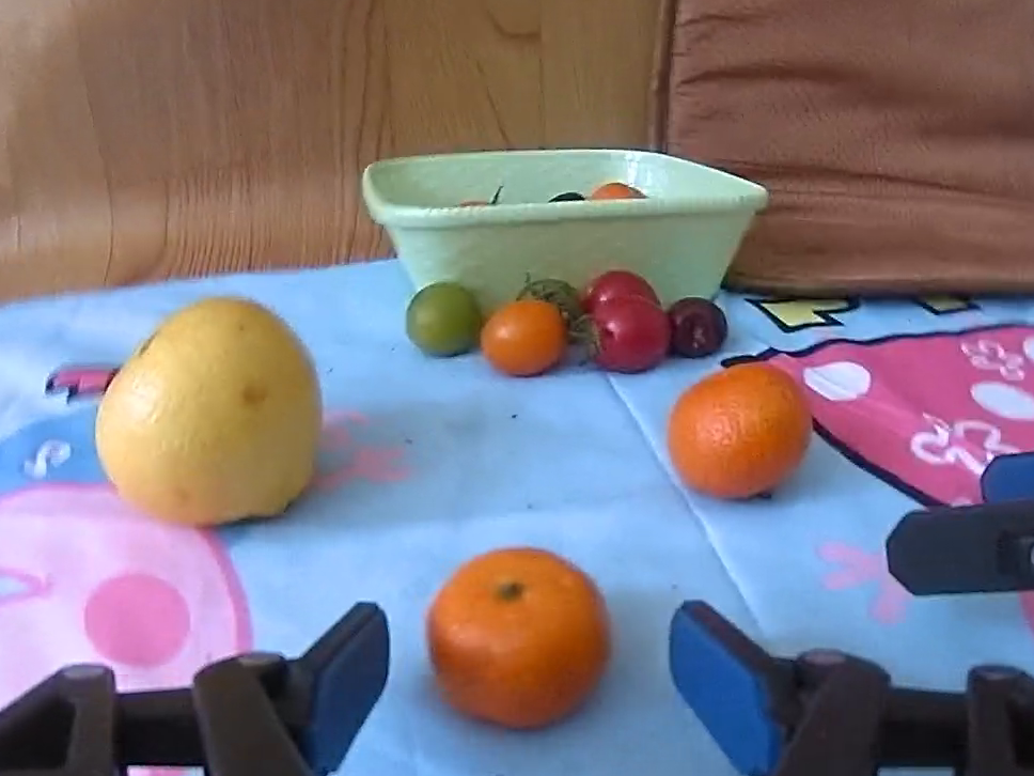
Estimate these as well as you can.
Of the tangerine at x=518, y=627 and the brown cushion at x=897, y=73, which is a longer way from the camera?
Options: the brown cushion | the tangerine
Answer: the brown cushion
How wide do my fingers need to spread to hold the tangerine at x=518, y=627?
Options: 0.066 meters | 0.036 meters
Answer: 0.036 meters
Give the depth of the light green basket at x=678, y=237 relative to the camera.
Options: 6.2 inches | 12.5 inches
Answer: 12.5 inches
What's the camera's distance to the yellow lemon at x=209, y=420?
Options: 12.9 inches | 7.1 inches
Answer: 7.1 inches
